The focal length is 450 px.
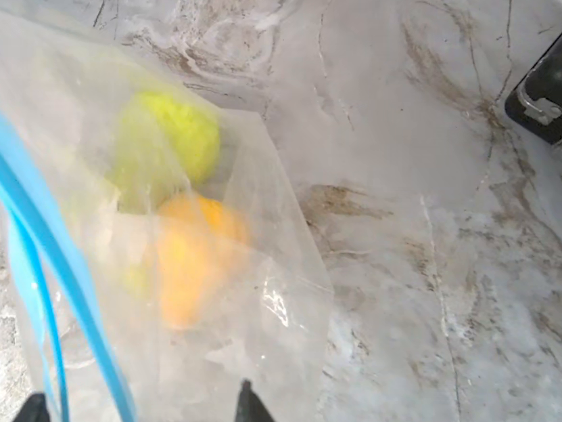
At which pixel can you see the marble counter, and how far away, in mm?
[450,50], 391 mm

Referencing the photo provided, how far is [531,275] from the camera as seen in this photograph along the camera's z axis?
0.355 m

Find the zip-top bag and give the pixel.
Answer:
[51, 50]

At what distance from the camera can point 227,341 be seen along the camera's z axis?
33.3 cm

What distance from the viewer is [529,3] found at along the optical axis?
1.318 feet

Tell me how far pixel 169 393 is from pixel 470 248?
222 mm

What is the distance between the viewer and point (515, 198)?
0.366m

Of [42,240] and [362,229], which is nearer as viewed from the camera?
[42,240]

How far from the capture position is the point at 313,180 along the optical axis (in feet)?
1.192

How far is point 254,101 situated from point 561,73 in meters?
0.187

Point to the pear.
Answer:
(168, 142)

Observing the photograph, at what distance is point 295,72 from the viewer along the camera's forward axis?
1.256 feet

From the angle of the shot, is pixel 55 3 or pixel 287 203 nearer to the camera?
pixel 287 203

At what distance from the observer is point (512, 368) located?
1.126 feet

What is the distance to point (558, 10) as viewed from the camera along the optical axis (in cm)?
40.0

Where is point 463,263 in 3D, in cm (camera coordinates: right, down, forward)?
(11.2, 2.9, 35.5)

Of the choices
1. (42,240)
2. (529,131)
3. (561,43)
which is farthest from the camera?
(529,131)

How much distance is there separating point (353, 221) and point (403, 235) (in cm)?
3.3

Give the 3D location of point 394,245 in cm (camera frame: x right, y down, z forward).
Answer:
(7.1, 2.0, 35.6)

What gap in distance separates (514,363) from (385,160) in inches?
5.40
